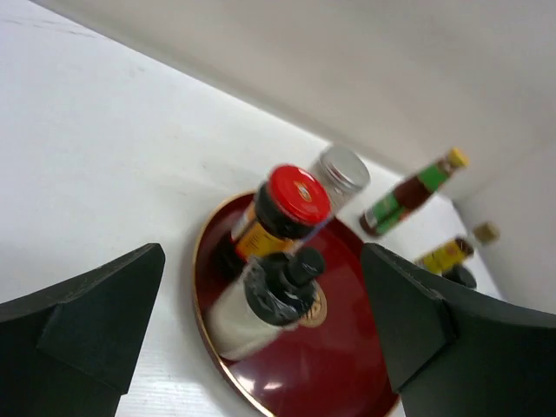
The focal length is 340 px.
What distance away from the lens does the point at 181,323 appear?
0.321m

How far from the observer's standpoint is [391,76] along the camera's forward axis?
633 mm

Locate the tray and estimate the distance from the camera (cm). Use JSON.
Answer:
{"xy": [339, 348], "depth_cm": 39.6}

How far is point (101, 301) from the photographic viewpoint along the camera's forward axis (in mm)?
99

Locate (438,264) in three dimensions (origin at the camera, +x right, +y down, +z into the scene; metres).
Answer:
(0.259, 0.080, 0.523)

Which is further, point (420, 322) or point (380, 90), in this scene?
point (380, 90)

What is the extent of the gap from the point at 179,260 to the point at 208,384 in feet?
0.414

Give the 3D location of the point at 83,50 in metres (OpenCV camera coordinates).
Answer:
(-0.267, -0.231, 0.476)

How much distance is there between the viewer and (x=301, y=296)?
25.8 centimetres

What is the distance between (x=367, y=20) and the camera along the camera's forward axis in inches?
21.87

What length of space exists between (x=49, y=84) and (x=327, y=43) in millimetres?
429

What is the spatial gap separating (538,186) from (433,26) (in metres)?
0.465

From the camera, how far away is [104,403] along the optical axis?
101mm

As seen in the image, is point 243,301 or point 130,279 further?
point 243,301

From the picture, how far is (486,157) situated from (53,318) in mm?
922

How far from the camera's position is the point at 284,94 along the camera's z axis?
659 millimetres

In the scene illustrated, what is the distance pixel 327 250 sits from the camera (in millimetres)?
491

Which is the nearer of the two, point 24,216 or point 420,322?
point 420,322
